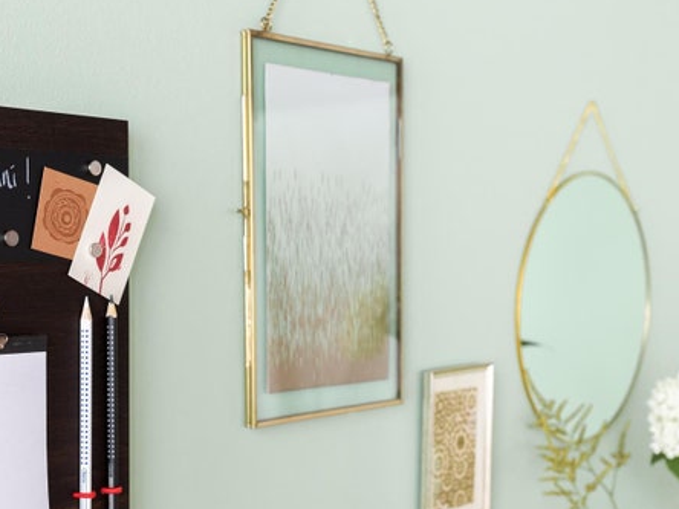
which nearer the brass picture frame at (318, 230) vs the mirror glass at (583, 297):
the brass picture frame
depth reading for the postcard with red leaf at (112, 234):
1.11 m
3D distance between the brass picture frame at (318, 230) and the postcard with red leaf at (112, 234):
0.23 m
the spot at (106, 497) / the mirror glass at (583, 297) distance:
0.68 m
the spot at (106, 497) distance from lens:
1.12 m
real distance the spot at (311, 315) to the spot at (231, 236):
0.11 m
